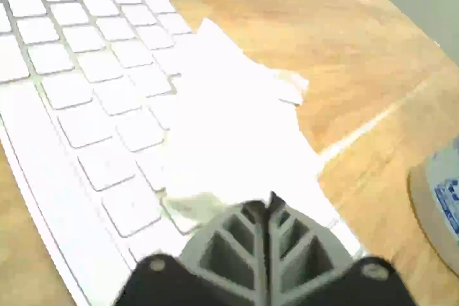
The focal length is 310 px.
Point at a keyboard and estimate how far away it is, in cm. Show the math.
Location: (71, 83)
Edges: (8, 160), (174, 105)
Apparent span = √((174 − 8)² + (160 − 105)²) = 175 px
True span ≈ 6.9 cm
Distance = focal length × true span / apparent span = 310 × 6.9 / 175 = 12.2 cm
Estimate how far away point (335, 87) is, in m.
0.268
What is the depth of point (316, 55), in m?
0.292
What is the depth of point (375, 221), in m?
0.182
